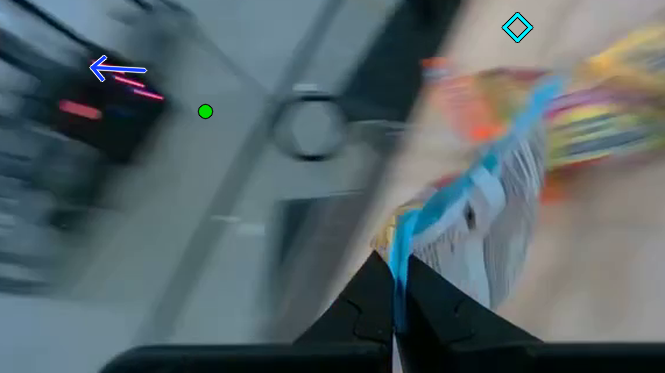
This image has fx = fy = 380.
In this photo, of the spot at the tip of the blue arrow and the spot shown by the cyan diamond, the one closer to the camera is the spot shown by the cyan diamond.
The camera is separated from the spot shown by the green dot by 2.17 m.
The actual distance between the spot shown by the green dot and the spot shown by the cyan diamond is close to 1.97 m.
